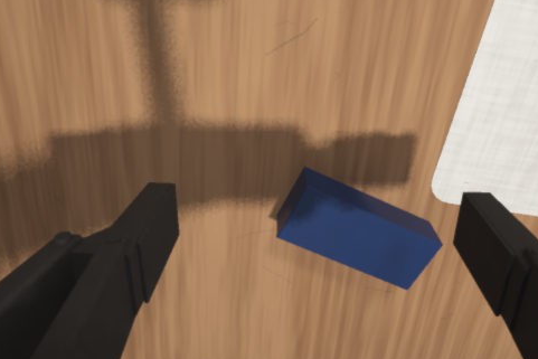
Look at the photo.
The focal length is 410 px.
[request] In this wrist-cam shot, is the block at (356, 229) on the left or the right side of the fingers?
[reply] Right, I think.
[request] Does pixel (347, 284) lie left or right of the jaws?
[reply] Should be right.
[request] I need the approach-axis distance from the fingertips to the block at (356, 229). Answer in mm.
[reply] 44mm or so.
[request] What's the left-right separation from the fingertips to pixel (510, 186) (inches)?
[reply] For pixel (510, 186): 4.4in right.
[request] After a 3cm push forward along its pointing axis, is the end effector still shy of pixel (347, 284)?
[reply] yes
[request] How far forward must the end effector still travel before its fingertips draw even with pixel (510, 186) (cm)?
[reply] Pixel (510, 186): 6.9cm.
